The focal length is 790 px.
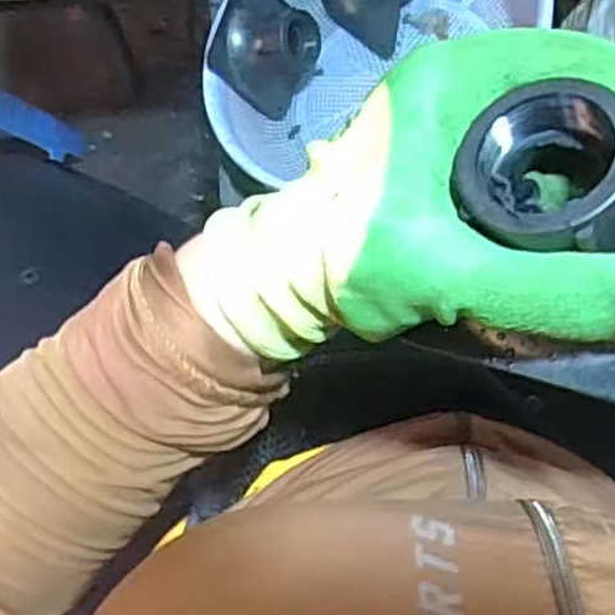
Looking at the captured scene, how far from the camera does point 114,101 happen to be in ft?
3.93

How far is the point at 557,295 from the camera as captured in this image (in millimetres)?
195

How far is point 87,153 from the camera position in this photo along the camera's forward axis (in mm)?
1212

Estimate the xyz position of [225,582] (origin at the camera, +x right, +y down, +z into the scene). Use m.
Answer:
(-0.021, 0.070, 0.199)

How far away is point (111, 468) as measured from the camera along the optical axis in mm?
269

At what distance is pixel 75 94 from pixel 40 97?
0.169ft

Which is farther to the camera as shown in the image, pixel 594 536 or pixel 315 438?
pixel 315 438

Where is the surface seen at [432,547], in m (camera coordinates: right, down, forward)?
(0.034, 0.065, 0.212)

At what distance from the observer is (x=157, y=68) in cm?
119.9

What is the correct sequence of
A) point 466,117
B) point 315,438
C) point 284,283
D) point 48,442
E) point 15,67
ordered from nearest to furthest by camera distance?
point 466,117 → point 284,283 → point 48,442 → point 315,438 → point 15,67

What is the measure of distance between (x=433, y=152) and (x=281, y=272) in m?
0.06

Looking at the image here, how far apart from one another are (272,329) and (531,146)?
9.5cm

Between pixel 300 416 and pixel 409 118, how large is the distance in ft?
0.70

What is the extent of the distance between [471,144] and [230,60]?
1.522 ft

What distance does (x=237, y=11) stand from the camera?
63.6 centimetres

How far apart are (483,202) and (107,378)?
5.32 inches

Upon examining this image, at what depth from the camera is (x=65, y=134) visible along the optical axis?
111.3cm

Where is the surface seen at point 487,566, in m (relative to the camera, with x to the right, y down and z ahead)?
(0.048, 0.069, 0.207)

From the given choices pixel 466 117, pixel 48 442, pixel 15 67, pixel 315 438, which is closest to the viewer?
pixel 466 117

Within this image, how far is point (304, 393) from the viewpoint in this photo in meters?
0.40

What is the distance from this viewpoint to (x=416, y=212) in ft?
0.69

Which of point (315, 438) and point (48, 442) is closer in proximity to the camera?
point (48, 442)

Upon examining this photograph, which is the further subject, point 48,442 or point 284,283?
point 48,442
